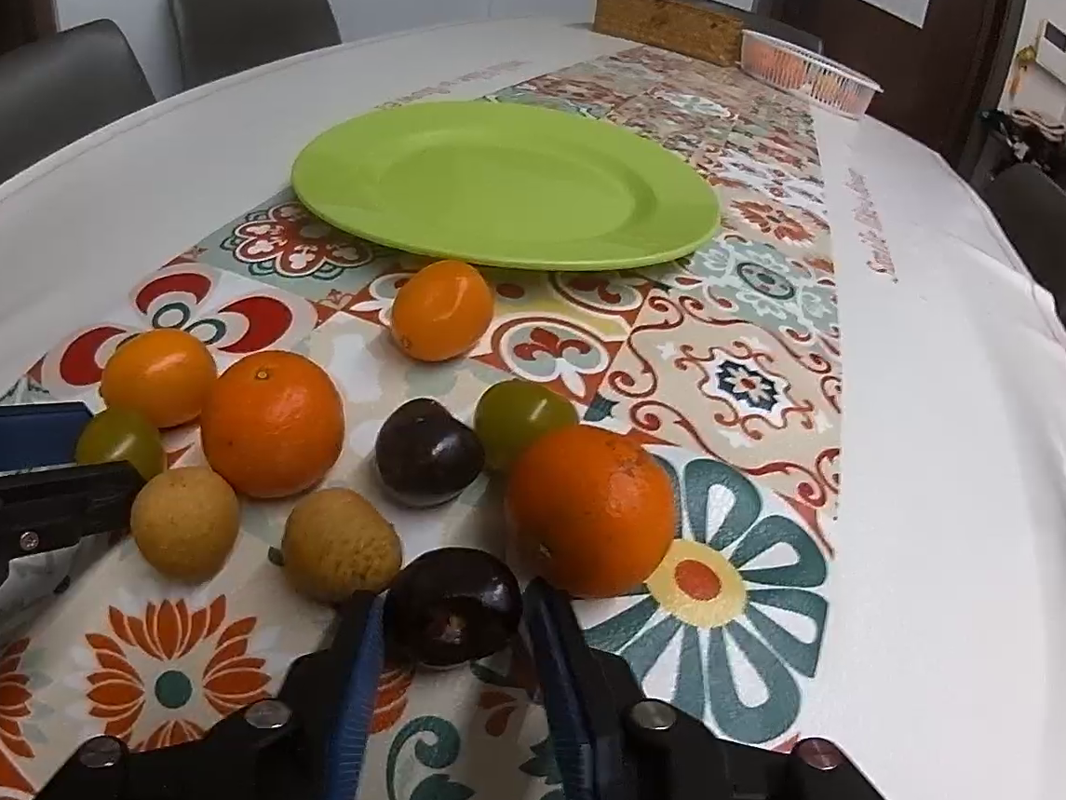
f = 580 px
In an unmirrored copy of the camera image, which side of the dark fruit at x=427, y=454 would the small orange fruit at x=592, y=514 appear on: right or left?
right
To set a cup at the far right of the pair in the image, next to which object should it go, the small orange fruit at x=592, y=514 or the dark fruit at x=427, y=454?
the small orange fruit
